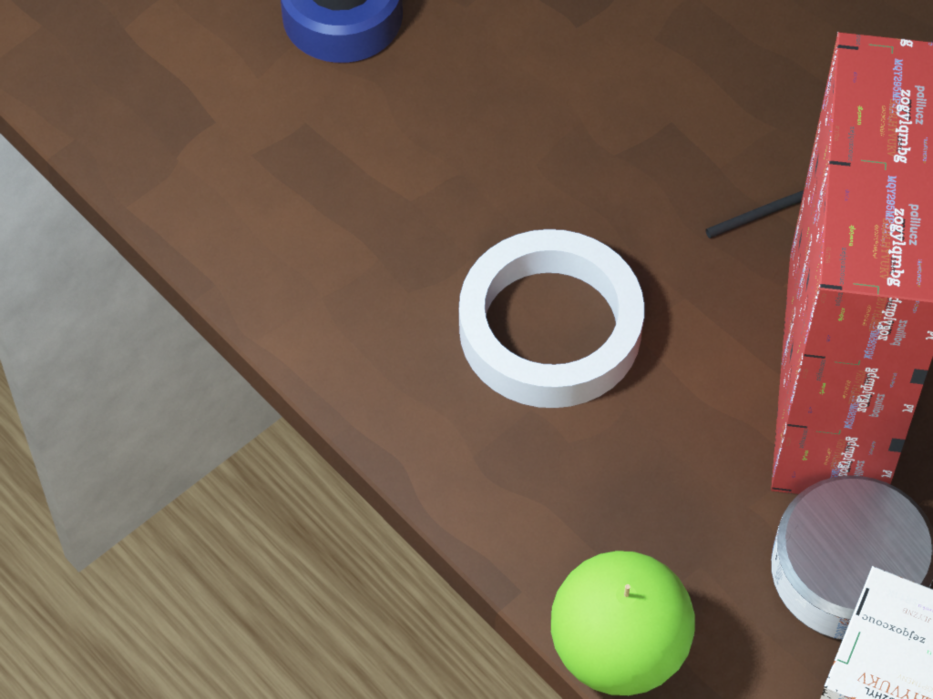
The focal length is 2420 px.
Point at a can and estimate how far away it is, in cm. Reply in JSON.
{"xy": [846, 548], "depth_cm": 127.2}
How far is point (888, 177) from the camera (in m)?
1.179
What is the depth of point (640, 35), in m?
1.489
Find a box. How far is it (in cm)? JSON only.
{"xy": [860, 270], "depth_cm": 115.2}
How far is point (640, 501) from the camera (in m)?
1.325
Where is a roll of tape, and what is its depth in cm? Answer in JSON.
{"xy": [560, 259], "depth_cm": 138.8}
